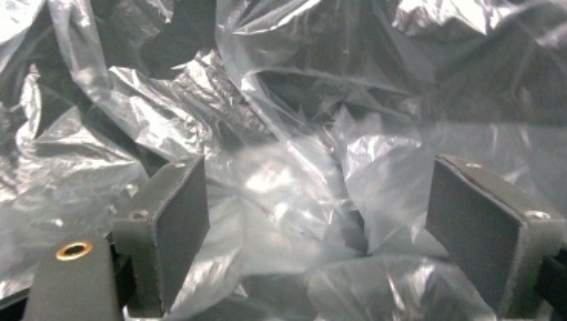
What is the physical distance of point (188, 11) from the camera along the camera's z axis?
167 mm

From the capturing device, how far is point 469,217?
0.08 meters

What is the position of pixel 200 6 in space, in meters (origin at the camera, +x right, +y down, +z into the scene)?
(-0.042, -0.077, 0.167)

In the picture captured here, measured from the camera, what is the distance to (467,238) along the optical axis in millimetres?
82

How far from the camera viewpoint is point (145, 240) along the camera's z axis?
0.224 ft

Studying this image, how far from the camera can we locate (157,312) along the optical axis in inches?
2.90

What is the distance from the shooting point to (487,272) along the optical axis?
0.07 metres

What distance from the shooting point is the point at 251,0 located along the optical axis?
15.7cm

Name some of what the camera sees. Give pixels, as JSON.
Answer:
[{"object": "crinkled bin liner", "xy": [289, 171]}]

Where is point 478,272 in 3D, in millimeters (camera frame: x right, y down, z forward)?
(47, 27, 79)

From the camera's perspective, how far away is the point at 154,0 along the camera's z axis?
161 mm
